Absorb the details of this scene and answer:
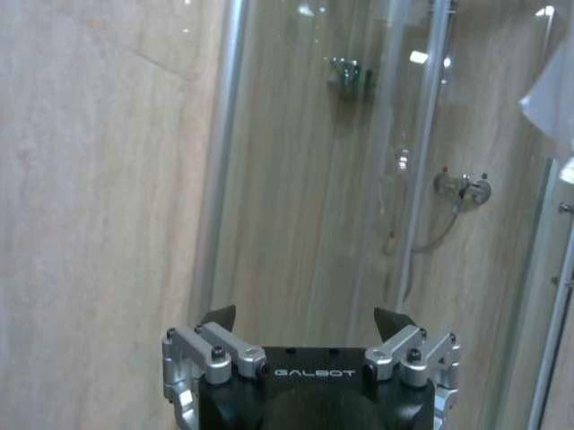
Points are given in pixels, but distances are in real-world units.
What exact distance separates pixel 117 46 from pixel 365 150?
1.456 feet

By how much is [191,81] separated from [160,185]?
0.176m

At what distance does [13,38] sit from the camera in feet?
1.186

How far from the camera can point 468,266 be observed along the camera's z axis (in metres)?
1.170

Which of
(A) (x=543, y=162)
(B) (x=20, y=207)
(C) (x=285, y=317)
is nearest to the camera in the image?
(B) (x=20, y=207)

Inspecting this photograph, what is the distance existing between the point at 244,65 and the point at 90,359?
1.759 ft

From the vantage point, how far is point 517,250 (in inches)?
43.16

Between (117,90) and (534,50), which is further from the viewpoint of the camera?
(534,50)

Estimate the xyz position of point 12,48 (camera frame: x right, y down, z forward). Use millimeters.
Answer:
(-350, -158, 361)

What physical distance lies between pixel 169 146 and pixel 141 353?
0.321 metres

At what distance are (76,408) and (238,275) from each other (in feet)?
1.096

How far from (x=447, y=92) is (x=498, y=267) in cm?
56.1

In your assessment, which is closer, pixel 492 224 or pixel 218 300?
pixel 218 300

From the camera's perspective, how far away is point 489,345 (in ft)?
3.713

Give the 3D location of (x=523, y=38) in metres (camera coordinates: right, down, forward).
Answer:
(0.879, -0.514, 1.108)

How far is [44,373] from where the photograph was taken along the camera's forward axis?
44.3 centimetres

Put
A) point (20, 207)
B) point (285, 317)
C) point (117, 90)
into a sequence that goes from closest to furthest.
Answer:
1. point (20, 207)
2. point (117, 90)
3. point (285, 317)

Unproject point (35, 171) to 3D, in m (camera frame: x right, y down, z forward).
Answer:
(-0.355, -0.048, 0.398)

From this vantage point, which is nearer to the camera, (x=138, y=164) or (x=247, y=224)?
(x=138, y=164)

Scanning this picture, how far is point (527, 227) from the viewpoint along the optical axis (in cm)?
108.3

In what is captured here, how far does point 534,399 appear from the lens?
0.717m

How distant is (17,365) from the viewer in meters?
0.414

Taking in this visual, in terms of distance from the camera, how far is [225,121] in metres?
0.665
